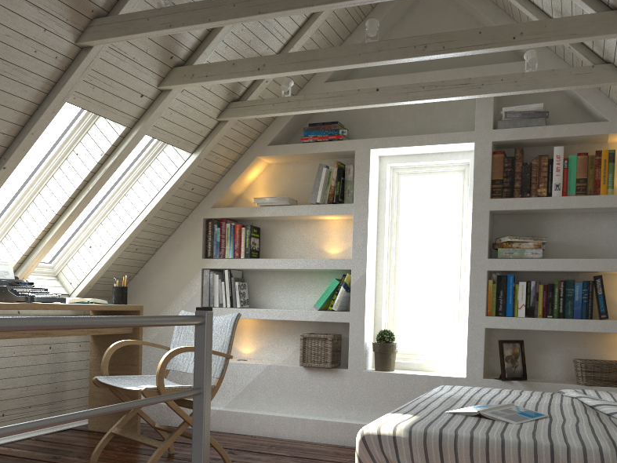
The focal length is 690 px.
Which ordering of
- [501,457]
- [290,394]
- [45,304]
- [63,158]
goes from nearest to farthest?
1. [501,457]
2. [45,304]
3. [63,158]
4. [290,394]

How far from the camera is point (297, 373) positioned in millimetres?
4240

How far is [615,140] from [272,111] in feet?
6.12

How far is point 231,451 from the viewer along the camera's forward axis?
374 centimetres

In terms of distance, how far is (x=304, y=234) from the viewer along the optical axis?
4.54 m

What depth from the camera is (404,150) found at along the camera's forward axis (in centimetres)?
424

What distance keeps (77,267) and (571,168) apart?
297 centimetres

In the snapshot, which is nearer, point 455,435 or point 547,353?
point 455,435

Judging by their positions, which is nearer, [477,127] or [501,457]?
[501,457]

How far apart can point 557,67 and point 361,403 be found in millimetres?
2146

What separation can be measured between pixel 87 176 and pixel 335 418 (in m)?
2.00

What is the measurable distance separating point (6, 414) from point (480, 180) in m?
3.00

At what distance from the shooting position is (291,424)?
163 inches

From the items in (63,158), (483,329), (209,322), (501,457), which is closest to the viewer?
(209,322)

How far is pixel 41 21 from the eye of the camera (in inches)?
107

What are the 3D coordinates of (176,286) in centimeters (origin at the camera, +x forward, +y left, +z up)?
(462, 89, -37)

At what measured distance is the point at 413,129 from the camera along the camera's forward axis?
4361mm

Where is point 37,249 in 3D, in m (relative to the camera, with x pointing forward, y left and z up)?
(3.70, 1.47, -0.09)

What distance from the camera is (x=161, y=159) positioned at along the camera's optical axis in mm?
4177

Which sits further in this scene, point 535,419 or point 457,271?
point 457,271

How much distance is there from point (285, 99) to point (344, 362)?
1651mm

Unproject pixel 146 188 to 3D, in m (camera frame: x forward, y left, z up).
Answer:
(4.19, 0.98, 0.26)

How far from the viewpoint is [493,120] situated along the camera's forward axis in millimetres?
4011
